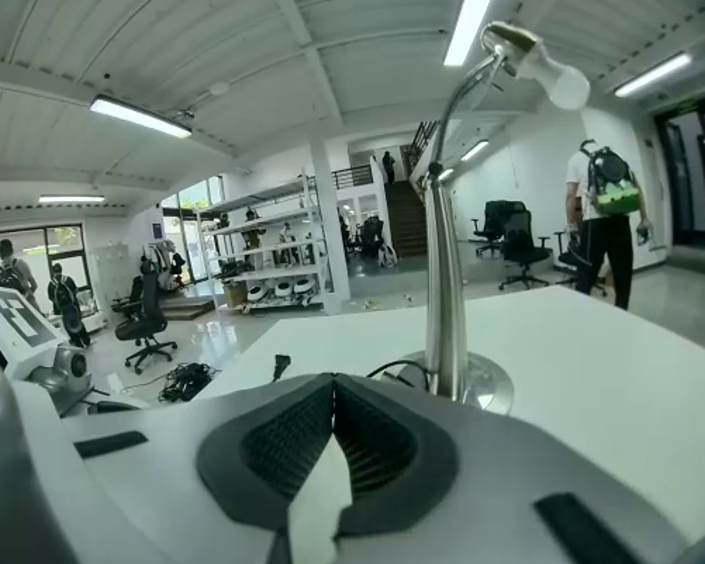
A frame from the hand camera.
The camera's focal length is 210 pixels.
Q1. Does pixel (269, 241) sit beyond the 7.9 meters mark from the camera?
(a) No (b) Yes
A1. a

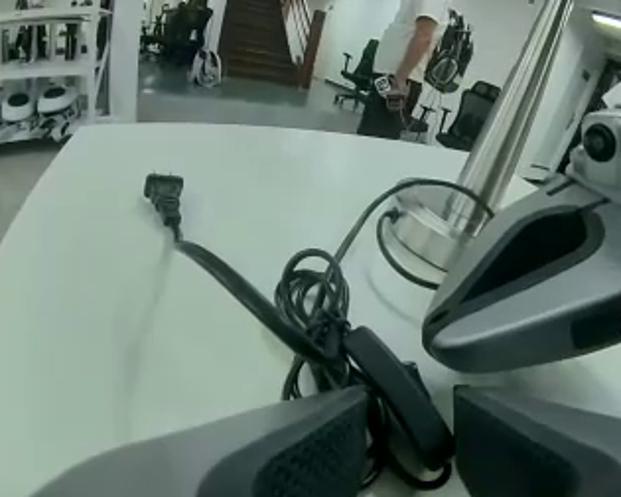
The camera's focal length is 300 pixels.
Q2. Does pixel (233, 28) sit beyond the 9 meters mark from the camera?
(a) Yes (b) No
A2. b

